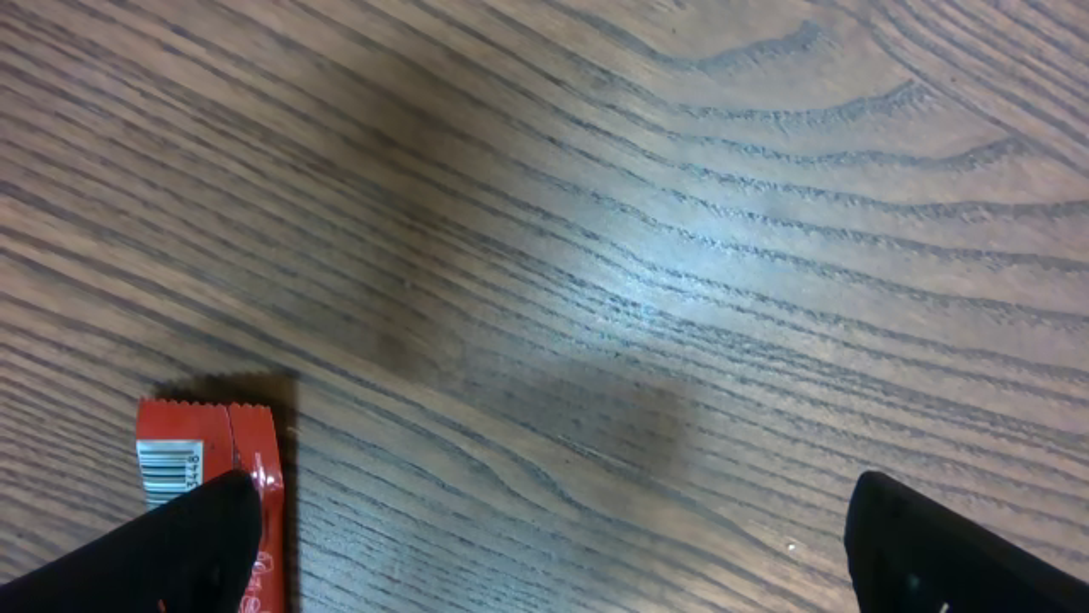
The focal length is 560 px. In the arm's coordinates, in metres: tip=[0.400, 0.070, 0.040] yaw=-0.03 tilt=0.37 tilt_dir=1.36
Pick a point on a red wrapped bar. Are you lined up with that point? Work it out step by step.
Red wrapped bar: pixel (199, 458)
Spot straight below the gripper: (530, 422)
Error right in the picture ≈ -0.079 m
Error up in the picture ≈ -0.006 m
Picture right, in the arm's axes = (cos(yaw), sin(yaw)) = (cos(-0.03), sin(-0.03)) = (1.000, -0.030)
Picture up, in the arm's axes = (-sin(yaw), cos(yaw)) = (0.030, 1.000)
Move = error right × picture right + error up × picture up = -0.079 × (1.000, -0.030) + (-0.006) × (0.030, 1.000) = (-0.079, -0.004) m
Goal = tip + move = (0.400, 0.070) + (-0.079, -0.004) = (0.321, 0.066) m
Distance to move = √((-0.079)² + (-0.004)²) = 0.079 m
Lined up (within 0.02 m)? 0.079 ≥ 0.02, so no
